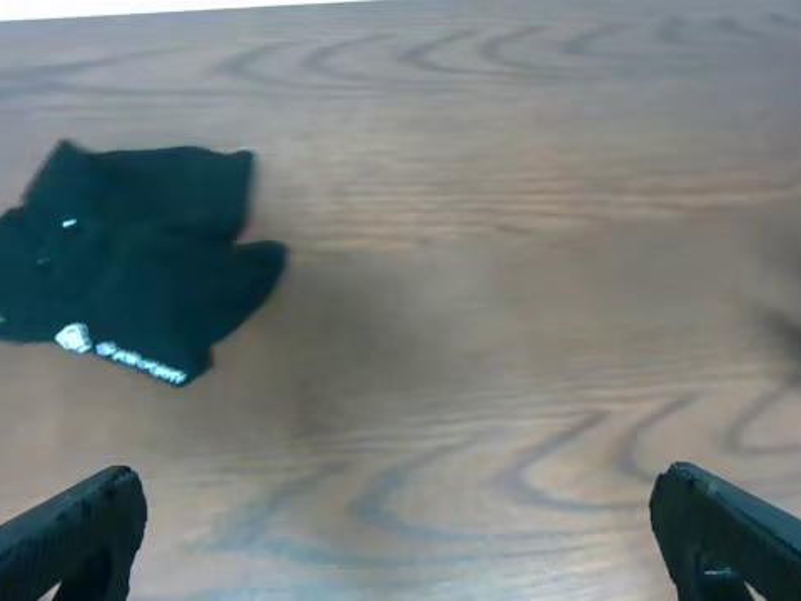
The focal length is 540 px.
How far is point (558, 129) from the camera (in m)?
0.585
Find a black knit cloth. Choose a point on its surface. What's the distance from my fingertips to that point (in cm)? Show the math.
Where the fingertips would meet: pixel (395, 493), depth ≈ 9.5 cm
Black knit cloth: pixel (109, 272), depth ≈ 40.4 cm
Ahead = object depth − fingertip depth = 40.4 − 9.5 = 30.9 cm
Right of the fingertips ≈ -21.7 cm
Down from the fingertips ≈ -5.5 cm
Total distance = √(ahead² + right² + down²) = √(30.9² + (-21.7)² + (-5.5)²) = 38.2 cm
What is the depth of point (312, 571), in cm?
38.5
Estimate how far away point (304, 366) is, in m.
0.449
